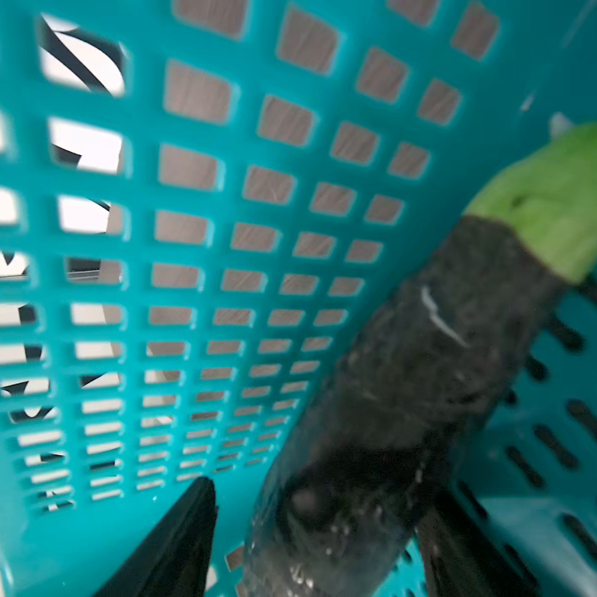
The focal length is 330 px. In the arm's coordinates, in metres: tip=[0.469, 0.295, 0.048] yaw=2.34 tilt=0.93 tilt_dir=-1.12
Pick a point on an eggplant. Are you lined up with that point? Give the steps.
Eggplant: pixel (318, 521)
Spot straight below the gripper: (324, 491)
Gap right in the picture ≈ 0.019 m
Gap up in the picture ≈ 0.014 m, after correcting for the viewing angle (in raw pixels, the point is below the landing spot)
Picture right, in the arm's axes = (cos(yaw), sin(yaw)) = (cos(2.34), sin(2.34)) = (-0.696, 0.718)
Picture up, in the arm's axes = (-sin(yaw), cos(yaw)) = (-0.718, -0.696)
Move = gap right · picture right + gap up · picture up = 0.019 · (-0.696, 0.718) + 0.014 · (-0.718, -0.696) = (-0.023, 0.004) m
Goal = tip + move = (0.469, 0.295) + (-0.023, 0.004) = (0.446, 0.299) m
Distance to move = √((-0.023)² + 0.004²) = 0.023 m
Lined up (within 0.02 m)? 0.023 ≥ 0.02, so no
